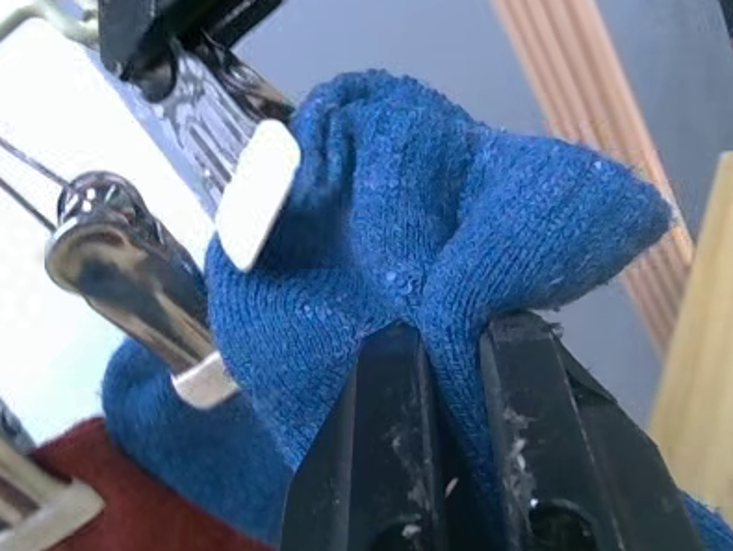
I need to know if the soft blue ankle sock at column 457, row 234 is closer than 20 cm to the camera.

yes

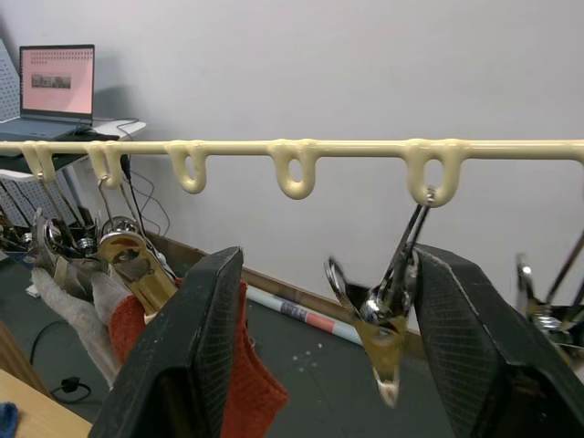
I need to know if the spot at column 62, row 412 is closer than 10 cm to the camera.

no

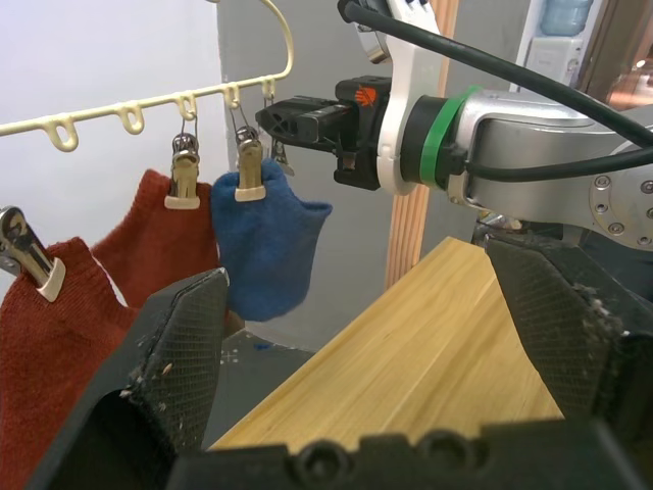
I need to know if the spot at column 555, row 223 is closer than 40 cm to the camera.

yes

